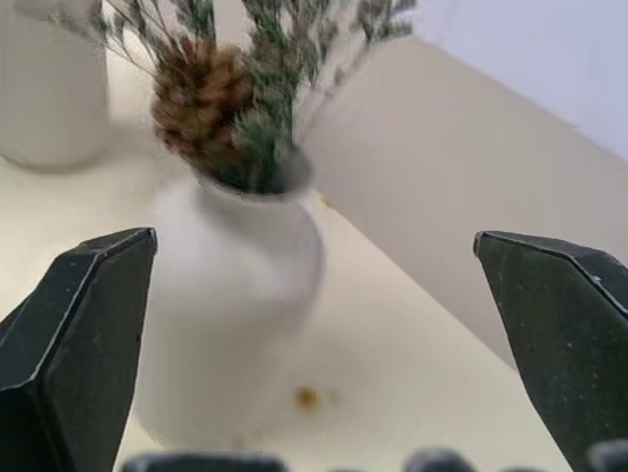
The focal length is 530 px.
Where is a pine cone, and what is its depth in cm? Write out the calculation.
Pixel: (201, 78)
Edge pixels: (191, 163), (211, 44)
Apparent size = √((211 − 191)² + (163 − 44)²) = 121 px
Actual size ≈ 4.4 cm
Depth = focal length × actual size / apparent size = 530 × 4.4 / 121 = 19.3 cm
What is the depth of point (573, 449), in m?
0.07
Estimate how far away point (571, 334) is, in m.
0.07
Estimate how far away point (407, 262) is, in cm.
38.8
